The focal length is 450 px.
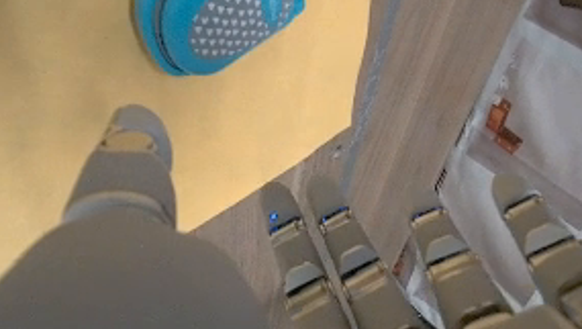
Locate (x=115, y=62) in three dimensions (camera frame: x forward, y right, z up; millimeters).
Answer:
(232, -84, 44)

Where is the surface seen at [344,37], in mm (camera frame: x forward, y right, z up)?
(345, 40, 83)

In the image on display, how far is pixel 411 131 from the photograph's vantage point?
53.5cm

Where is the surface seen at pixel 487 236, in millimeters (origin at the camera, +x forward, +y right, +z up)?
(700, 313, -106)

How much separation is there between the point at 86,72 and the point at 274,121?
146 millimetres

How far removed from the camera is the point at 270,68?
31.0cm

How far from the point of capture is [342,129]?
422mm

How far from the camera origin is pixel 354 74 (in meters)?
0.384

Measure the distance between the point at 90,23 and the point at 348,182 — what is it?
0.330 meters

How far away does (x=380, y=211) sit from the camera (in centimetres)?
63.1

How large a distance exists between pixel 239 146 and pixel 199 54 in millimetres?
116

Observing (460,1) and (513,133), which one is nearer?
(460,1)

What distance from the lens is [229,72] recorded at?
0.939ft

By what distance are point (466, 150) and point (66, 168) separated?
570mm

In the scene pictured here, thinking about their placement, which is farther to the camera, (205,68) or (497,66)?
(497,66)

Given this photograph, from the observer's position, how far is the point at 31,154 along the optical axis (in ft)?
0.749

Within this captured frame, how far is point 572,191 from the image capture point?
1.867 ft

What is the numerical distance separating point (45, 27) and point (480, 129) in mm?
576

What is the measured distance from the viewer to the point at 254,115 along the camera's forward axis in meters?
0.324

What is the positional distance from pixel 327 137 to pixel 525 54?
1.012 feet

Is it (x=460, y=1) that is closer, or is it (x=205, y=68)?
(x=205, y=68)

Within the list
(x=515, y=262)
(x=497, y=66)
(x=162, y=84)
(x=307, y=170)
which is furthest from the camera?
(x=515, y=262)

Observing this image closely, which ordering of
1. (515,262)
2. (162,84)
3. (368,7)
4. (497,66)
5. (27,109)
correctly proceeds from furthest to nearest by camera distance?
(515,262) → (497,66) → (368,7) → (162,84) → (27,109)
